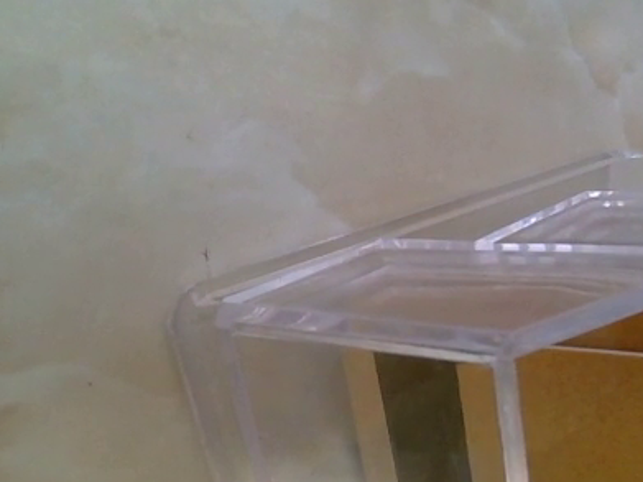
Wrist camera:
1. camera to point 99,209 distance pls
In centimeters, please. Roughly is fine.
8 centimeters
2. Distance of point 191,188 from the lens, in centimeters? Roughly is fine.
9 centimeters
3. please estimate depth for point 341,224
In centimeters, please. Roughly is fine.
10 centimeters
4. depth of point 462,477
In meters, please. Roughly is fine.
0.09 meters
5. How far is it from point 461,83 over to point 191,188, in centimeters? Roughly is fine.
5 centimeters
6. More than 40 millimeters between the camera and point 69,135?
yes
